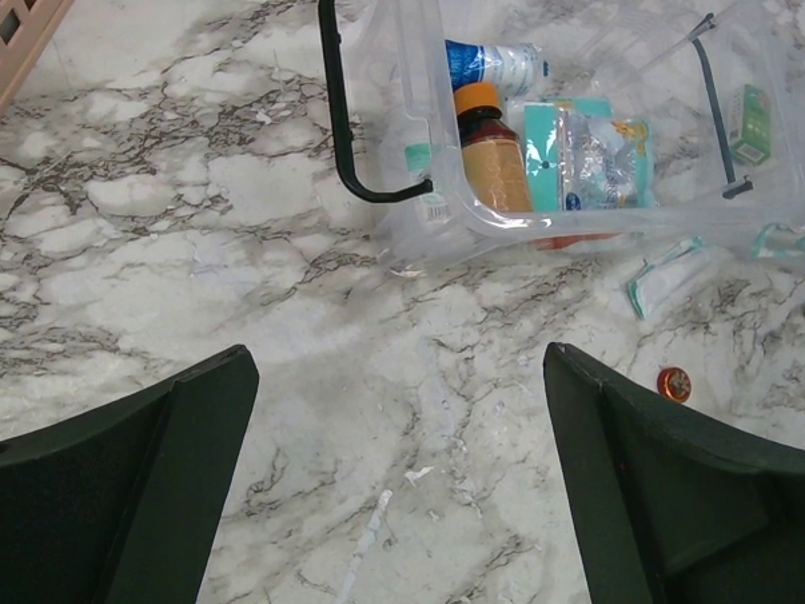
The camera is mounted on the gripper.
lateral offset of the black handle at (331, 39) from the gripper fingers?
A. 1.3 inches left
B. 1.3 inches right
A
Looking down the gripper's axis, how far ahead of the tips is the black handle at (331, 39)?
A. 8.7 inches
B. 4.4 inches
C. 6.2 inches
C
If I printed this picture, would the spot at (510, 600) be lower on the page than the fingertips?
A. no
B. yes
B
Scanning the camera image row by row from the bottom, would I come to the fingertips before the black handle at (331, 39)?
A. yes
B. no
A
